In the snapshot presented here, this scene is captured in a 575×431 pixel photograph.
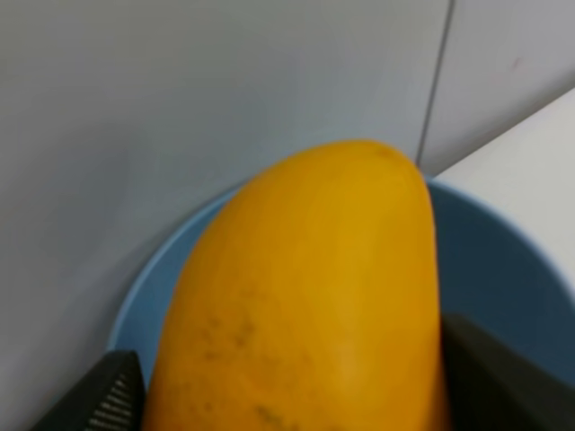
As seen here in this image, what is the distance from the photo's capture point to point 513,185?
386 mm

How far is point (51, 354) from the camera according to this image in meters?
0.294

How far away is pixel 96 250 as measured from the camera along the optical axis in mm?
261

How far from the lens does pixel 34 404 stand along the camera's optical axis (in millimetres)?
308

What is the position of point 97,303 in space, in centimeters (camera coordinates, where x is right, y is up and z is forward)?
(-10.3, -4.4, 28.9)

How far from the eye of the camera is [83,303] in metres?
0.283

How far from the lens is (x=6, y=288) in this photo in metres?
0.249

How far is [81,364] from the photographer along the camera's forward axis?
31.2 centimetres

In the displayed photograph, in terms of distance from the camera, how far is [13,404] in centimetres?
29.6

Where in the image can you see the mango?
(305, 296)

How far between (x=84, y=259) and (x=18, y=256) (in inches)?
1.20

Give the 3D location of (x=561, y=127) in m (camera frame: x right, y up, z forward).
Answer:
(0.213, 0.072, 0.434)
